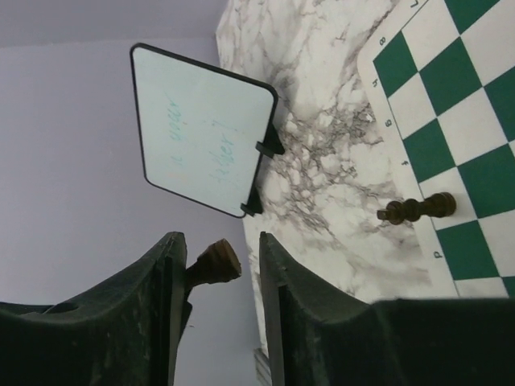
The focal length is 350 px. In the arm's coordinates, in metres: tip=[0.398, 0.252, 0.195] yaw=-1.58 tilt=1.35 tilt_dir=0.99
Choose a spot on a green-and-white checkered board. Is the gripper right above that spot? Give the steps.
Green-and-white checkered board: at (466, 60)
Where the gripper would land: (222, 239)
Error right in the picture ~ -0.053 m (as if seen from straight overhead; perspective puts the point's pixel right of the landing spot)
Error up in the picture ~ 0.076 m
Picture right, in the arm's axes = (cos(yaw), sin(yaw)) = (cos(-1.58), sin(-1.58)) = (-0.009, -1.000)
Picture up, in the arm's axes = (-sin(yaw), cos(yaw)) = (1.000, -0.009)
Move = error right * picture right + error up * picture up = -0.053 * (-0.009, -1.000) + 0.076 * (1.000, -0.009) = (0.076, 0.052) m
Target = tip + move = (0.398, 0.252) + (0.076, 0.052) = (0.474, 0.304) m
Distance to move = sqrt(0.076**2 + 0.052**2) = 0.092 m
Lined up (within 0.02 m)? 0.092 >= 0.02, so no
